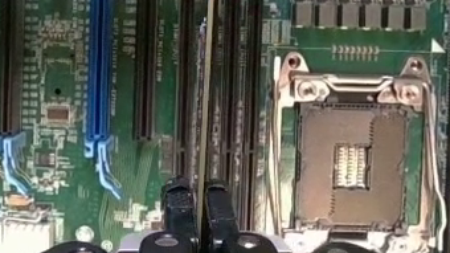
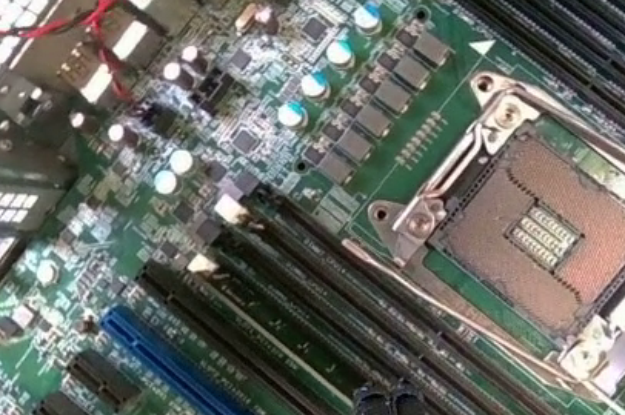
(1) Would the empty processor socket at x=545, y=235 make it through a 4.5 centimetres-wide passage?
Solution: no
